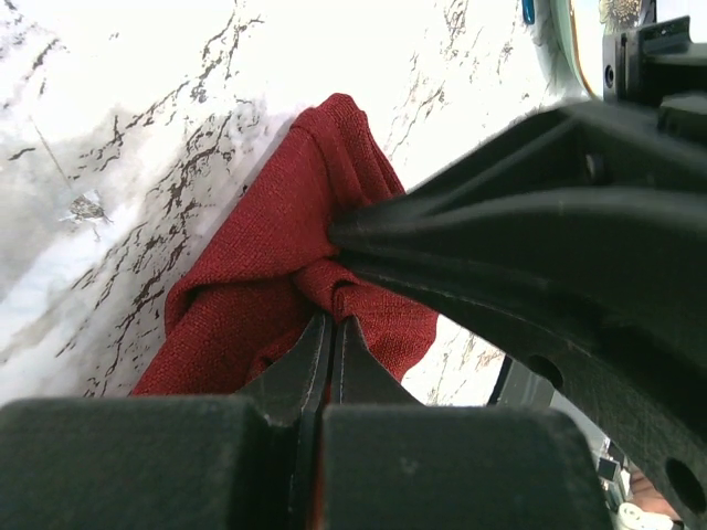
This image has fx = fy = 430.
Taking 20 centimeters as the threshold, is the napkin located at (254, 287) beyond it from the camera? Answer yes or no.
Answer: no
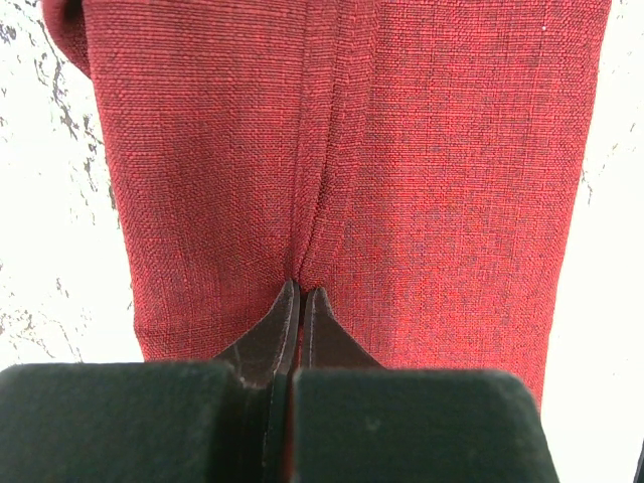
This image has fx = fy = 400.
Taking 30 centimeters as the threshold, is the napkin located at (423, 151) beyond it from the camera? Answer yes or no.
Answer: no
